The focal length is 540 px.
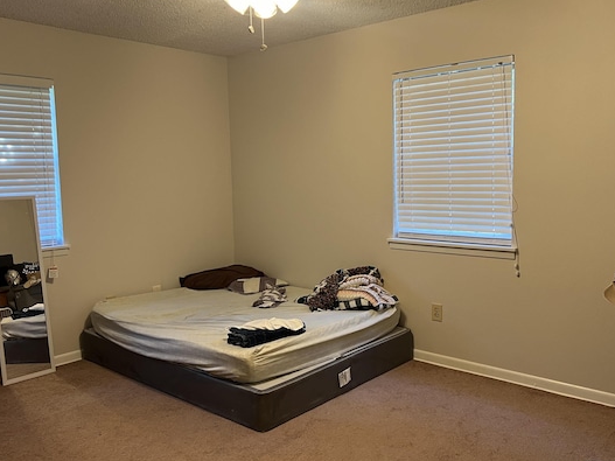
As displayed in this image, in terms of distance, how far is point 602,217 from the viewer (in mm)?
2981

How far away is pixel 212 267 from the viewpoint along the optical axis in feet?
16.2

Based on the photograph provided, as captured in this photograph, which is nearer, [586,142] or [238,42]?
[586,142]

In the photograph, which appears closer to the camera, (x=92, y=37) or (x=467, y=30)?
(x=467, y=30)

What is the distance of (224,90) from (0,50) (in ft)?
5.96

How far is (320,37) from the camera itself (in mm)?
4184

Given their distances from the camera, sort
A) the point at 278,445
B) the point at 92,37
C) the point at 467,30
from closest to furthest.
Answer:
the point at 278,445 < the point at 467,30 < the point at 92,37

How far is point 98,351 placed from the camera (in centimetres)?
393

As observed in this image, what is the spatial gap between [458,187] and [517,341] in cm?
106

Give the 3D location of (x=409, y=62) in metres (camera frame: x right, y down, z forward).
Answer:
(0.70, -1.15, 3.72)

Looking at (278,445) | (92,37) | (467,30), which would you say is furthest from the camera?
(92,37)

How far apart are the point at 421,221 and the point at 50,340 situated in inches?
108

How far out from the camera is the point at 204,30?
3990mm

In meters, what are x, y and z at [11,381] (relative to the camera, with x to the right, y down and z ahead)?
(-1.95, 0.99, 3.64)

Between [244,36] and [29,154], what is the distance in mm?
1763

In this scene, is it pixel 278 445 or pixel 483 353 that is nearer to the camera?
pixel 278 445

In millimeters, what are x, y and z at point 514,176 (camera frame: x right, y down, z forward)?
(1273, -331, 3314)

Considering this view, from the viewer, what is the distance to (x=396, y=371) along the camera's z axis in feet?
12.0

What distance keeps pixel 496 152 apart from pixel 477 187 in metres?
0.25

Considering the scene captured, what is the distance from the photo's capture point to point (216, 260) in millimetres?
4969

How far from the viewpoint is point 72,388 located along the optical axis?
354cm

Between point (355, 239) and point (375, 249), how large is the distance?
19cm

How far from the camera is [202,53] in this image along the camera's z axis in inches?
186
